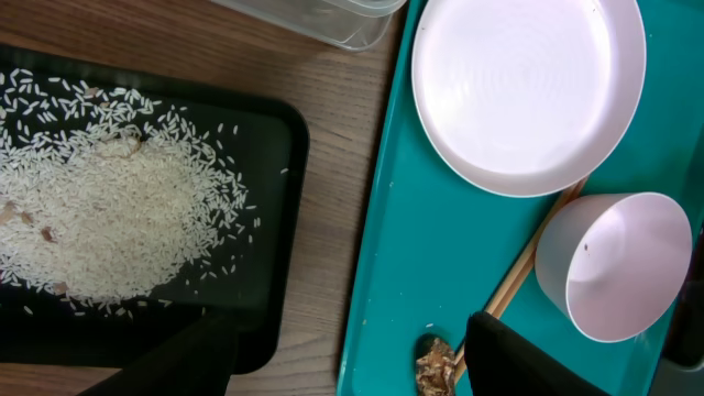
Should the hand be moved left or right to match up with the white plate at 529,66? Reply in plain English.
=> The white plate at 529,66 is positioned to the gripper's right.
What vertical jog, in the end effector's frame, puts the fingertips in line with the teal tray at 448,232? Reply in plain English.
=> The gripper's vertical error to the teal tray at 448,232, expressed in its own frame, is 8.1 cm down.
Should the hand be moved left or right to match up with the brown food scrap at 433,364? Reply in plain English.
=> The brown food scrap at 433,364 is positioned to the gripper's right.
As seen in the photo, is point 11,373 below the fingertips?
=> Yes.
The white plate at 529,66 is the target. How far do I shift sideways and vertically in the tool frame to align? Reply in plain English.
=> The in-plane displacement from the gripper axis to the white plate at 529,66 amounts to 13.7 cm to the right and 4.3 cm up.
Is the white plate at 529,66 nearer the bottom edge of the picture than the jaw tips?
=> No.
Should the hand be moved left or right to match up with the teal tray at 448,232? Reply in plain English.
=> The teal tray is positioned to the gripper's right.
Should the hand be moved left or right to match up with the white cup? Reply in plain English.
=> The white cup is positioned to the gripper's right.
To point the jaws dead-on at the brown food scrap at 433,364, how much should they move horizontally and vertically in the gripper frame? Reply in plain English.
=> To center the brown food scrap at 433,364 on the tool axis, the gripper moves 6.7 cm to the right and 17.9 cm down.
